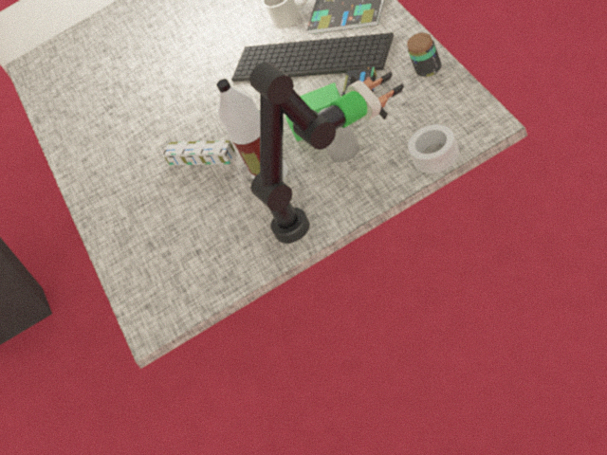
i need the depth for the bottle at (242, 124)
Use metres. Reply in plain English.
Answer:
About 2.71 m.
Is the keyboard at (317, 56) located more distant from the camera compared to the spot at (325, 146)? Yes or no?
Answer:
yes
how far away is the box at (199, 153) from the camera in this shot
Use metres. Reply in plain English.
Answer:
I'd say 2.97 m.
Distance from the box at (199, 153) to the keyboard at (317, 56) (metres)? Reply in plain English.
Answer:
About 0.42 m.
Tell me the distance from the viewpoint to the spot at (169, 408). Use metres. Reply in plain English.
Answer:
Depth: 3.36 m.
